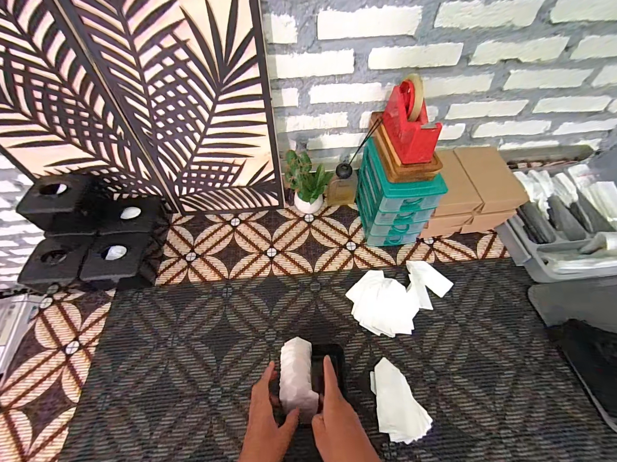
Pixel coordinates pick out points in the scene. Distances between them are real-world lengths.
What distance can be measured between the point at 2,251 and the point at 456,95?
1.648 m

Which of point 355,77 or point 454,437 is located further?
point 355,77

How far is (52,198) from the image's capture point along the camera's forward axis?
0.625m

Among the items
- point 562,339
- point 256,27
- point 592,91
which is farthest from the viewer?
point 592,91

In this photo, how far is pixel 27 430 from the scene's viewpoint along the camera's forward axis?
1.628ft

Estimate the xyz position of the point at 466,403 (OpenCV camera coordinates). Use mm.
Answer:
(304, 333, 506)

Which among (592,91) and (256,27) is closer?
(256,27)

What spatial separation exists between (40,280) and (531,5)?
121.0cm

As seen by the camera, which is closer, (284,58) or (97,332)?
(284,58)

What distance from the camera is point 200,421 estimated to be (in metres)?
0.497

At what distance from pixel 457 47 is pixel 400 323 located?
58.5 cm

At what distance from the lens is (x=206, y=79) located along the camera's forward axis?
50.9 cm

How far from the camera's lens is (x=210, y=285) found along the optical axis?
0.652 m

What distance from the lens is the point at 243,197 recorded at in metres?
0.740

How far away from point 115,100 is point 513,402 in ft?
3.209

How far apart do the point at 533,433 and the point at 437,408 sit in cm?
17.0

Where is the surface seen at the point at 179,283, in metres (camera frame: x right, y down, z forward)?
(-0.325, 0.132, 0.660)

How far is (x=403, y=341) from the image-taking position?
568 millimetres

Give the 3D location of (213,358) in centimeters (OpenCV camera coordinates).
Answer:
(-20.1, 27.1, 55.8)

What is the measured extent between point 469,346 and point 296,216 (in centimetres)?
52.3

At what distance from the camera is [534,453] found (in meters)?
0.462

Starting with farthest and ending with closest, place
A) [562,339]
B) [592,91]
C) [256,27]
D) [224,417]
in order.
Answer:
[592,91]
[562,339]
[224,417]
[256,27]

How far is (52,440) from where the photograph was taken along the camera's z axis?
485 mm
